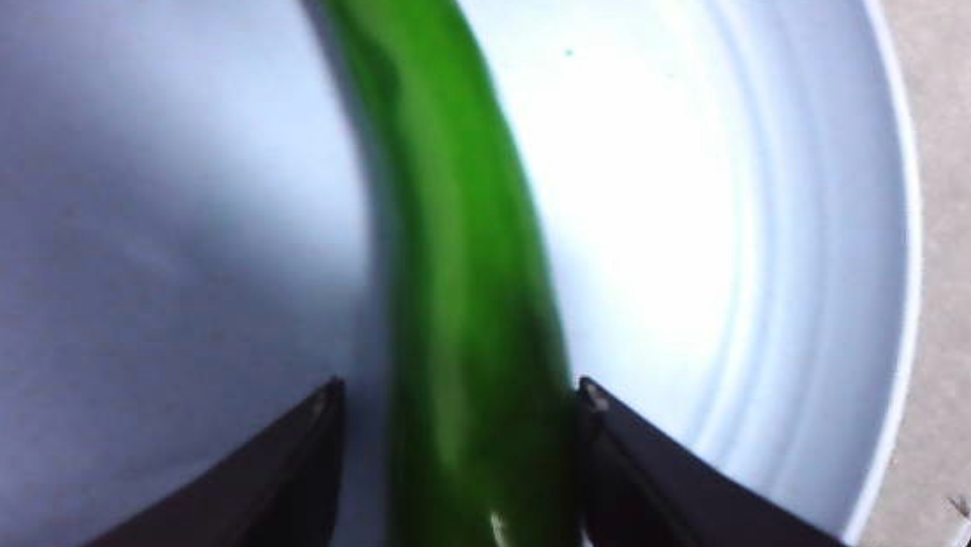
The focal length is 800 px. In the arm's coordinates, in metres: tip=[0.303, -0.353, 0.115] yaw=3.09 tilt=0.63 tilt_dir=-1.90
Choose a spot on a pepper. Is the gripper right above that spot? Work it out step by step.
Pepper: at (457, 262)
Going straight down, the gripper lands at: (460, 406)
Offset right in the picture: about 0.000 m
Offset up in the picture: about 0.024 m
Picture right, in the arm's axes = (cos(yaw), sin(yaw)) = (cos(3.09), sin(3.09)) = (-0.999, 0.052)
Picture up, in the arm's axes = (-sin(yaw), cos(yaw)) = (-0.052, -0.999)
Move = offset right * picture right + offset up * picture up = 0.000 * (-0.999, 0.052) + 0.024 * (-0.052, -0.999) = (-0.001, -0.024) m
Goal = tip + move = (0.303, -0.353) + (-0.001, -0.024) = (0.302, -0.377) m
Length of the move = sqrt((-0.001)^2 + (-0.024)^2) = 0.024 m
Lined up (within 0.02 m)? 0.024 >= 0.02, so no
